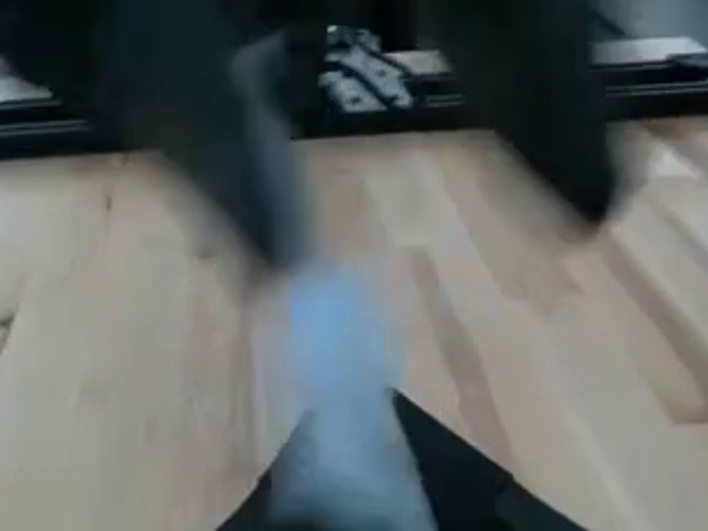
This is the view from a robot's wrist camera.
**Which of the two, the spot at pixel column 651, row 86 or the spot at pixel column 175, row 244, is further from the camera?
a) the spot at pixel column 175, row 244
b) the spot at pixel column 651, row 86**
b

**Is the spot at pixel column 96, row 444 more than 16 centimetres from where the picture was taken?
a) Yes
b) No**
a

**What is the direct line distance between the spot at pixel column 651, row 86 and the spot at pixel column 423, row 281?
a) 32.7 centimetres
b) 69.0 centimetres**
a

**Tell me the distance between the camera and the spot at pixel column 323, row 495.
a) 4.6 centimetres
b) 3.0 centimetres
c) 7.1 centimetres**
c

